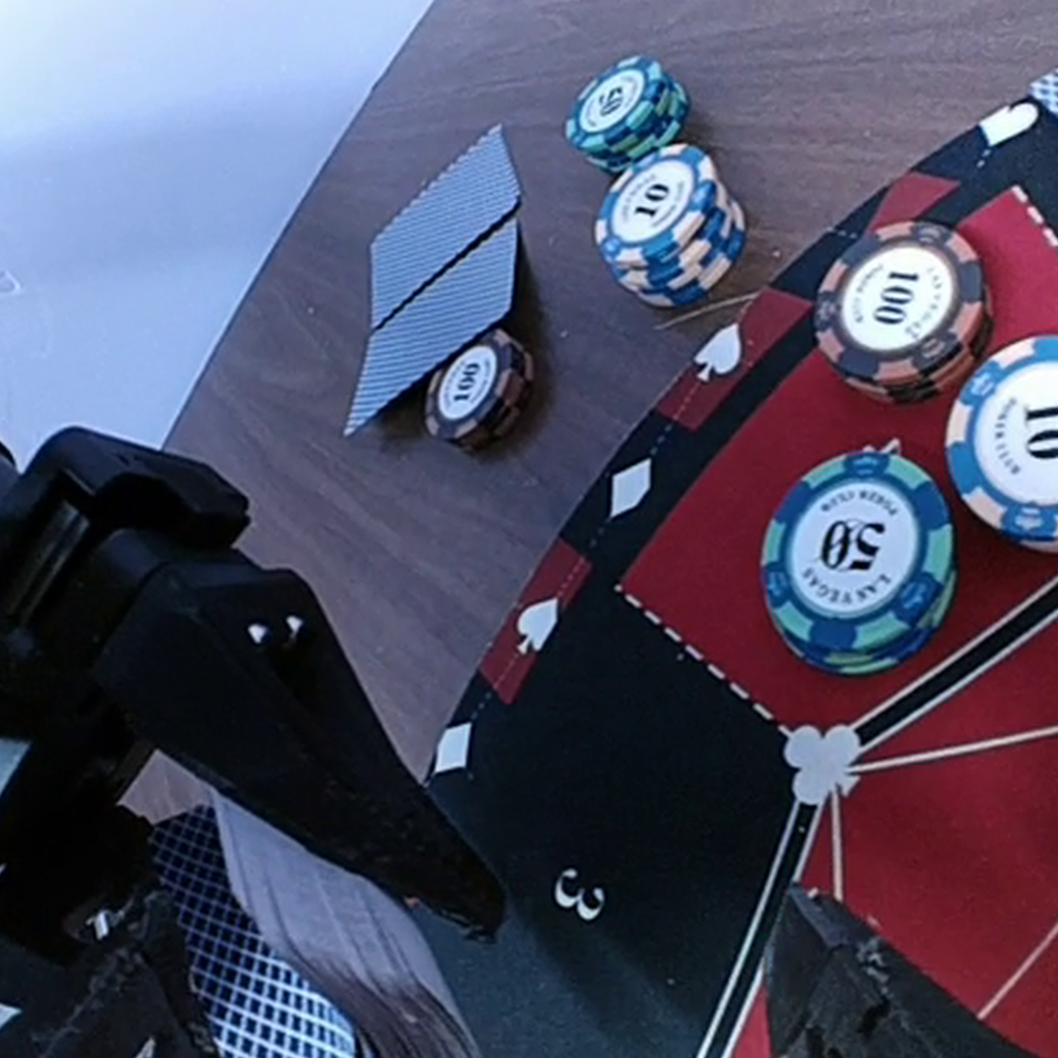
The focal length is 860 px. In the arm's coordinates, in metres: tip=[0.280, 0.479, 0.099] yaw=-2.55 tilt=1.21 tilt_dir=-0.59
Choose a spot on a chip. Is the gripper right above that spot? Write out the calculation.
Chip: at (477, 398)
Where the gripper would land: (790, 958)
Offset right in the image ≈ -0.065 m
Offset up in the image ≈ 0.170 m
Image right, in the arm's axes = (cos(yaw), sin(yaw)) = (cos(-2.55), sin(-2.55)) = (-0.830, -0.558)
Image up, in the arm's axes = (-sin(yaw), cos(yaw)) = (0.558, -0.830)
Move = offset right × image right + offset up × image up = -0.065 × (-0.830, -0.558) + 0.170 × (0.558, -0.830) = (0.149, -0.105) m
Goal = tip + move = (0.280, 0.479) + (0.149, -0.105) = (0.429, 0.374) m
Distance to move = √(0.149² + (-0.105)²) = 0.182 m
Lined up (within 0.02 m)? 0.182 ≥ 0.02, so no
